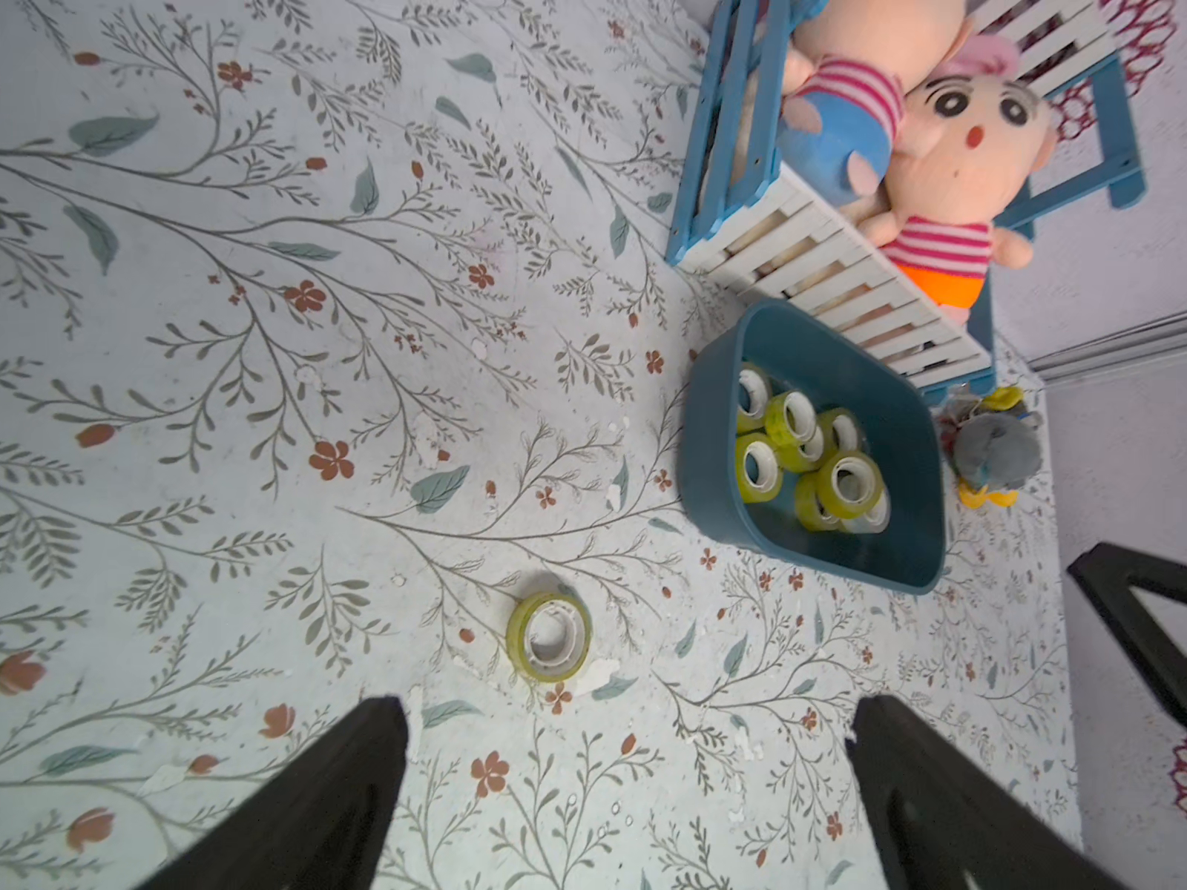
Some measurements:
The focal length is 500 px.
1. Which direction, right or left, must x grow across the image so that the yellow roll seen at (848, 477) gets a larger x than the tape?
right
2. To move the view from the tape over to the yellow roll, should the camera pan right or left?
right
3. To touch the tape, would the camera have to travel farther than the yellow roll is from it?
no
